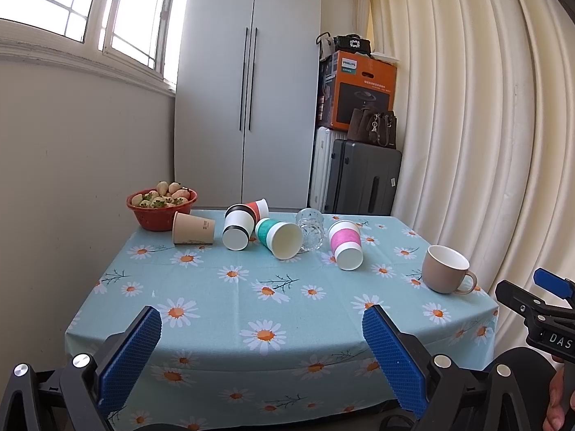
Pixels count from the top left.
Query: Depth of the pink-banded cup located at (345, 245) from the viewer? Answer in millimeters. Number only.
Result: 461
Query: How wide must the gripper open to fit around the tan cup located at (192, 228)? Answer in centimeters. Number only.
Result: 6.0
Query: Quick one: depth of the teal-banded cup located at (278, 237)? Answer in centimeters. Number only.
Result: 48.2
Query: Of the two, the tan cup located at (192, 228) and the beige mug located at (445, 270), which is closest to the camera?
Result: beige mug
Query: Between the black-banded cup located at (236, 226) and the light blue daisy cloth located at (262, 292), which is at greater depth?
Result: black-banded cup
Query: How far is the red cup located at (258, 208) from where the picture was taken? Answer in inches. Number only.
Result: 23.5
